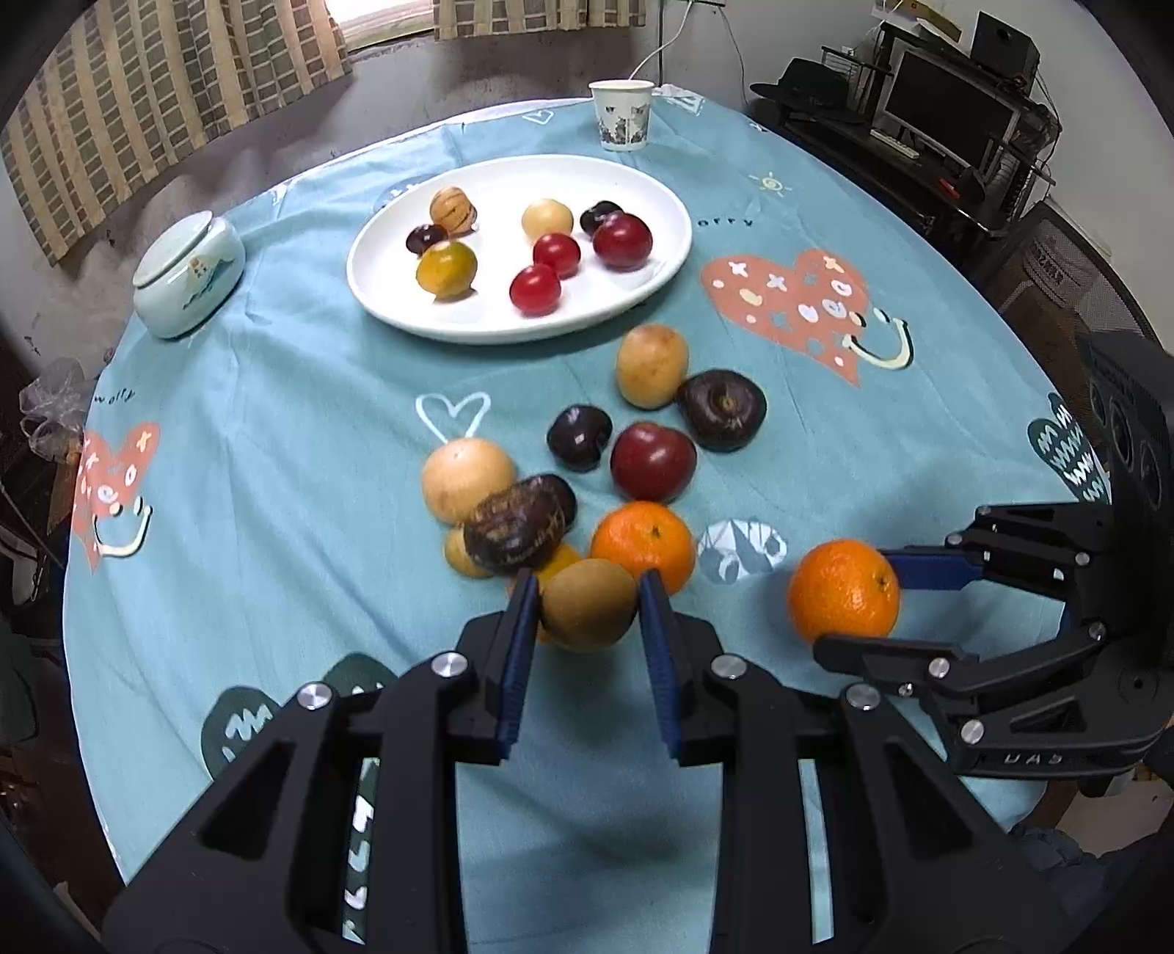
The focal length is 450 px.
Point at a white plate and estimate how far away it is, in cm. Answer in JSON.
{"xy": [381, 269], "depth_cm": 29.0}
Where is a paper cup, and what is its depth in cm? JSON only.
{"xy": [621, 100], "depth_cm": 36.1}
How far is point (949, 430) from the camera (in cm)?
24.1
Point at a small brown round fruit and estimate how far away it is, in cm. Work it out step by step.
Position in the image: (654, 356)
Edges: (652, 324), (652, 409)
Size in the image = 409 − 324 = 85 px
Actual size ≈ 4.4 cm
Distance from the camera = focal length × actual size ÷ size in the image = 450 × 4.4 ÷ 85 = 23.3 cm
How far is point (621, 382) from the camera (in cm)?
23.0
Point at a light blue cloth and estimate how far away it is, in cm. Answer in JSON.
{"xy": [291, 551], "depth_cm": 20.1}
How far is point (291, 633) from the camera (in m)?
0.180
